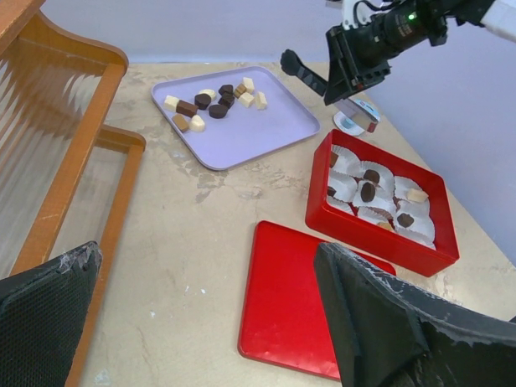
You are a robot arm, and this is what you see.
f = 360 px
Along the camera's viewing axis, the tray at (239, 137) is 0.666 m out.
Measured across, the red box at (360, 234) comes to 0.268 m.
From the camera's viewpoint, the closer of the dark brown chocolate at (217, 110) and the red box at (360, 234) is the red box.
